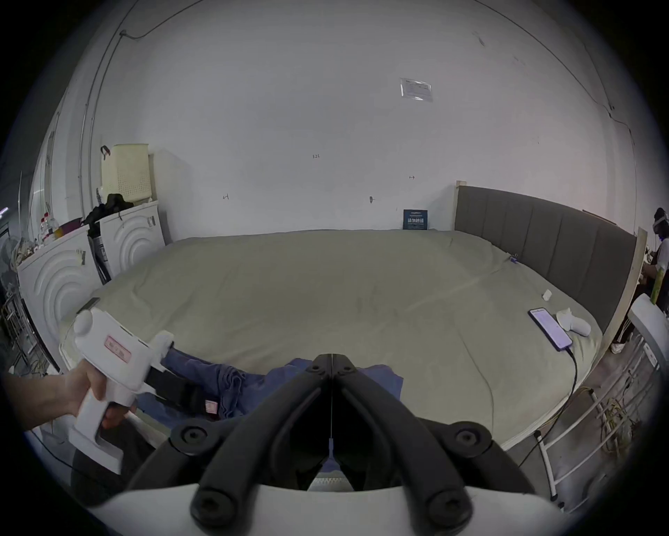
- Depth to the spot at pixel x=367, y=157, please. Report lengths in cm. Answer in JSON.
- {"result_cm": 110.5}
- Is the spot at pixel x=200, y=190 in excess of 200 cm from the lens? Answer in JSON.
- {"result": false}
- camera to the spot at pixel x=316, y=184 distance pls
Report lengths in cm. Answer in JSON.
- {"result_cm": 117.2}
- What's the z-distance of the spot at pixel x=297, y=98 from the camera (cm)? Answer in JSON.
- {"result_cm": 93.4}
